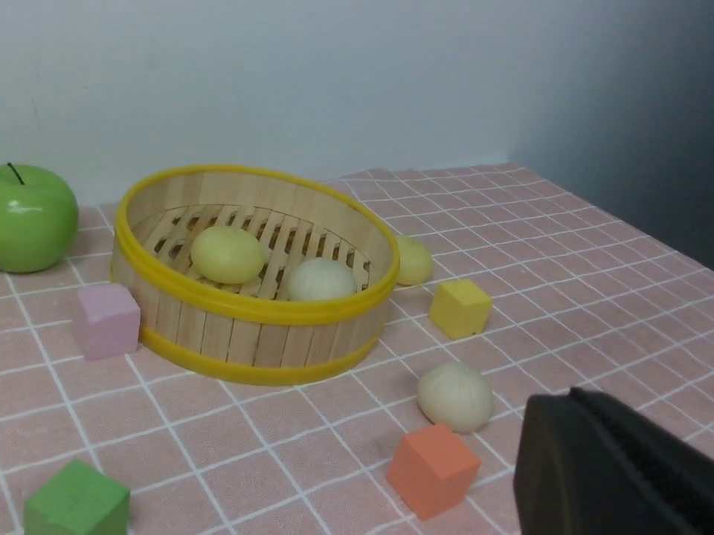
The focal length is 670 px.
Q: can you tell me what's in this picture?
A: A round, yellow-rimmed basket holding two bun-like objects sits on a tiled surface, with colored blocks, a green apple and more bun-like objects around it.
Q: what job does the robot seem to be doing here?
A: It seems to be putting bun-like objects into a basket or taking them out.
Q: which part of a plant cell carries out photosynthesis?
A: the chloroplast
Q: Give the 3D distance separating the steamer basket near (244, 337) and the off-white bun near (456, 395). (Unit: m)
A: 0.145 meters
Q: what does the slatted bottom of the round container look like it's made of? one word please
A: bamboo
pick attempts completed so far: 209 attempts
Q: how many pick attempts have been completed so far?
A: 209 pick attempts have been completed so far.
